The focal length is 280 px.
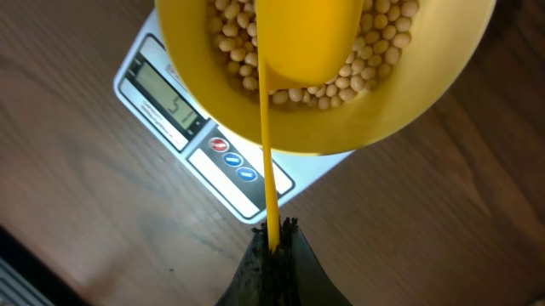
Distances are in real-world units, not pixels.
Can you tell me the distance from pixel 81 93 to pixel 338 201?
0.23 m

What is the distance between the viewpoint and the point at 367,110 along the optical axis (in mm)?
127

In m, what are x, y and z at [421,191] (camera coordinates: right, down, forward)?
(0.105, 0.028, 0.191)

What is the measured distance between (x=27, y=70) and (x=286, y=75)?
0.25 meters

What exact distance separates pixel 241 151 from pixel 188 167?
49 millimetres

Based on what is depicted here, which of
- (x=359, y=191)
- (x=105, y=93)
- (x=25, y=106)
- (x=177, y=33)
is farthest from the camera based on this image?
(x=25, y=106)

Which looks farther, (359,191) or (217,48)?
(359,191)

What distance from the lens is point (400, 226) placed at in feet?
0.67

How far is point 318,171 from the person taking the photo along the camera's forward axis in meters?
0.18

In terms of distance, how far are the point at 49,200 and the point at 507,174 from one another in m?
0.39

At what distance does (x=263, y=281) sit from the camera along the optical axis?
61mm

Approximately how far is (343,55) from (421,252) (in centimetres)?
17.1

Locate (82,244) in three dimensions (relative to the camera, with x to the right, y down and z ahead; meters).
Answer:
(-0.199, 0.099, 0.290)

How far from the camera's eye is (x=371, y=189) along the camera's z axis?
0.654 ft

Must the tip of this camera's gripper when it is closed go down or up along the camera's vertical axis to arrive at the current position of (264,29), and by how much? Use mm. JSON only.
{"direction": "up", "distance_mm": 80}

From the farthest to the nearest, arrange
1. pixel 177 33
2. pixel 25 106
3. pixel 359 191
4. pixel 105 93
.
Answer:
pixel 25 106 > pixel 105 93 > pixel 359 191 > pixel 177 33

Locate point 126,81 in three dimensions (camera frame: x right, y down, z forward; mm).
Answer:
(-103, -51, 198)

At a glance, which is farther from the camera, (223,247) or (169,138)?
(223,247)

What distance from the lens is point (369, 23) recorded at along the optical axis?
0.13m

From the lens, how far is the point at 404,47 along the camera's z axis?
128 millimetres

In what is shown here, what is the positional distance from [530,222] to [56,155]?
1.261ft

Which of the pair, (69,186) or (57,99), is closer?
(57,99)

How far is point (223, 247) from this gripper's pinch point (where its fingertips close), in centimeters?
16.6

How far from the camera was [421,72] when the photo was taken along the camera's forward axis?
112 mm

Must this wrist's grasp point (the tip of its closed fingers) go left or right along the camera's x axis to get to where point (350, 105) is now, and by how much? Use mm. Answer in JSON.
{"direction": "right", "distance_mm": 40}

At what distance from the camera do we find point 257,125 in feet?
0.42

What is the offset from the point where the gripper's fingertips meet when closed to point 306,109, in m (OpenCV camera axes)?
(0.019, -0.057, 0.047)
